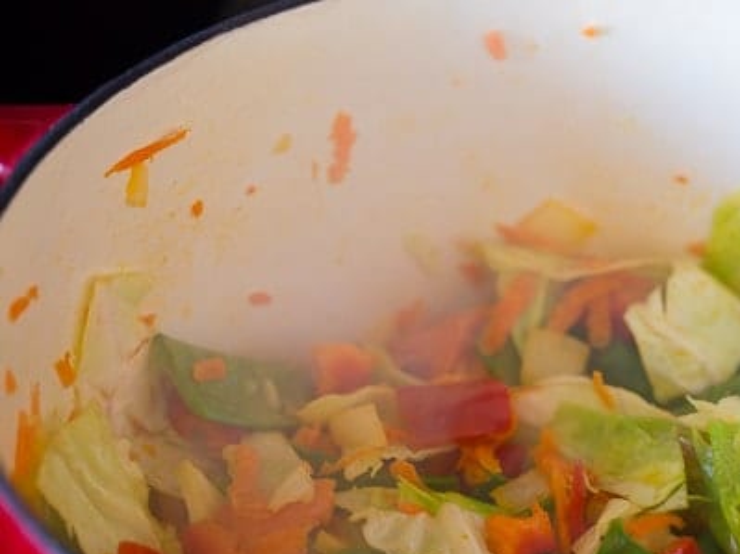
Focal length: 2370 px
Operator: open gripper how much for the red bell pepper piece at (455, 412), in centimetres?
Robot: 1.2 cm
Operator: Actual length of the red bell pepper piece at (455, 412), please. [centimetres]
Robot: 2.3 cm
